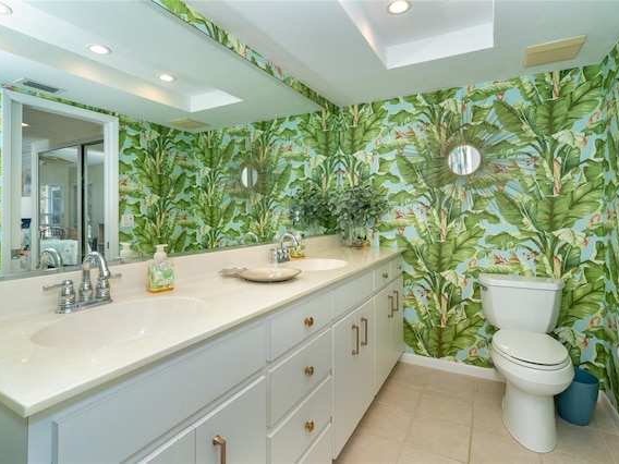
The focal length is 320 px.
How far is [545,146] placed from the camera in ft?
6.93

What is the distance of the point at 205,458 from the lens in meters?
0.80

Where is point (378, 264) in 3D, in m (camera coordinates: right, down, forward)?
(0.43, 0.20, 2.01)

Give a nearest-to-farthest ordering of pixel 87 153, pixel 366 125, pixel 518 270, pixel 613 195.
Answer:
1. pixel 87 153
2. pixel 613 195
3. pixel 518 270
4. pixel 366 125

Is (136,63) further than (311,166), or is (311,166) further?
(311,166)

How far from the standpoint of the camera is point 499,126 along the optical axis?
2.22m

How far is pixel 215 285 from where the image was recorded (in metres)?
1.30

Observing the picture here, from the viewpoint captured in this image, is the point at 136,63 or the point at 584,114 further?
the point at 584,114

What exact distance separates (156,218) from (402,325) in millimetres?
2014

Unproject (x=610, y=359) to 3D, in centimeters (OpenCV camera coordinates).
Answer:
(179, 76, 190)

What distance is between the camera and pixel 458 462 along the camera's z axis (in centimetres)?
155

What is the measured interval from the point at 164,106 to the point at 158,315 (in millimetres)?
808

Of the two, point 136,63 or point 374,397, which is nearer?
point 136,63

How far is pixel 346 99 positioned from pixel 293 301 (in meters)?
1.97

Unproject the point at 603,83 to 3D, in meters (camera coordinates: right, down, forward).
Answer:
(1.81, -0.91, 1.96)

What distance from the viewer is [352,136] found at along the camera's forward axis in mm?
2732

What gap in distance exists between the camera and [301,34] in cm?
164

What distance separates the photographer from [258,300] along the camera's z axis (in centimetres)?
107

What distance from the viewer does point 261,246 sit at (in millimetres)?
1862

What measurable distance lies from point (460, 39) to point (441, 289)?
1.67m

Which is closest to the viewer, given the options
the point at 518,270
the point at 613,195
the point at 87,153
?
the point at 87,153

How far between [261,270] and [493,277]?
60.8 inches

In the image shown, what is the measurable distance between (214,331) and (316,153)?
77.5 inches
